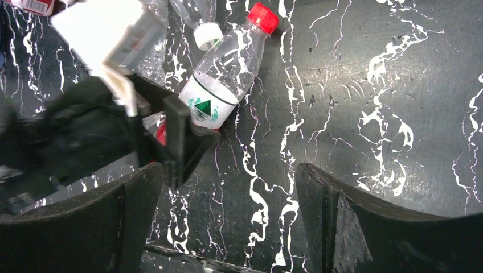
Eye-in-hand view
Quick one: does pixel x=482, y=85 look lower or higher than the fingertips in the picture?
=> higher
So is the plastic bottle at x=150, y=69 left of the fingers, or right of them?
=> left
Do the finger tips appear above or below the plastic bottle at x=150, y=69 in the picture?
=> below
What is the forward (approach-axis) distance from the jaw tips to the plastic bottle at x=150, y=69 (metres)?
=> 0.232 m
